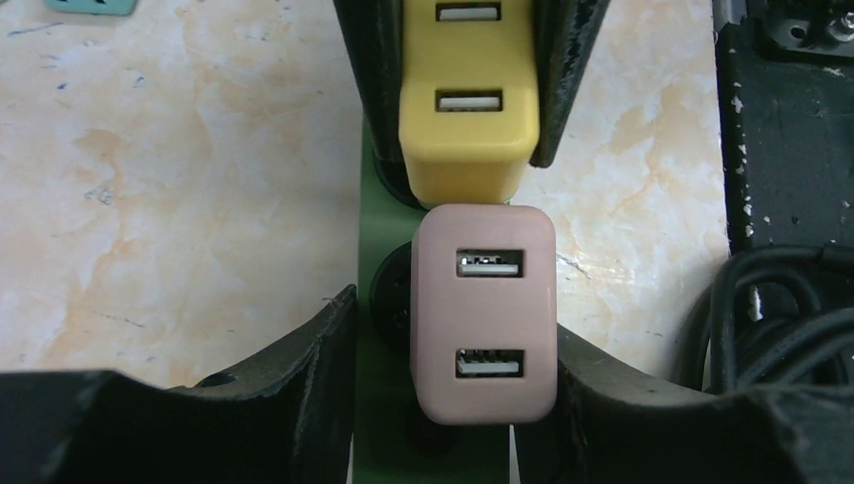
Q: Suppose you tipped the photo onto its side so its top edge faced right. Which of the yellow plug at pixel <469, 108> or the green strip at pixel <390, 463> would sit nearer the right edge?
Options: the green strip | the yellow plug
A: the yellow plug
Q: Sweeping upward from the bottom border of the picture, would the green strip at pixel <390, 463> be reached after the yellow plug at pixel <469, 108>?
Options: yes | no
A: no
